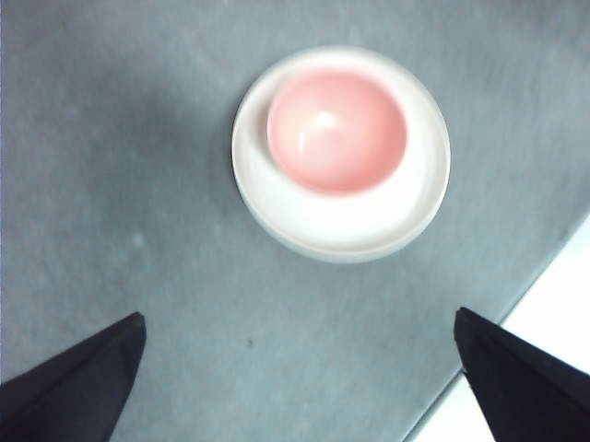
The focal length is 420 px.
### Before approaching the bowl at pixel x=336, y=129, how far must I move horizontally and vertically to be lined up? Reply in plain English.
That's 3.3 centimeters to the right and 1.3 centimeters up.

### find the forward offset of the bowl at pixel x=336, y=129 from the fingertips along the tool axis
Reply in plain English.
30.6 centimeters in the pointing direction.

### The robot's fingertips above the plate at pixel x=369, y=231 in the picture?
No.

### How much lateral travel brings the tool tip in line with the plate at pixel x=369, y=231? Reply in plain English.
Close to 6.1 centimeters to the right.

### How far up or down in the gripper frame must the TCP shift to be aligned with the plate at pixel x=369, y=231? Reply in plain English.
The up/down move of the end effector in its own frame that lines it up with the plate at pixel x=369, y=231 is 7.4 centimeters down.

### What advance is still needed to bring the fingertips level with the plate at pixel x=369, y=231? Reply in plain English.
25.6 centimeters.

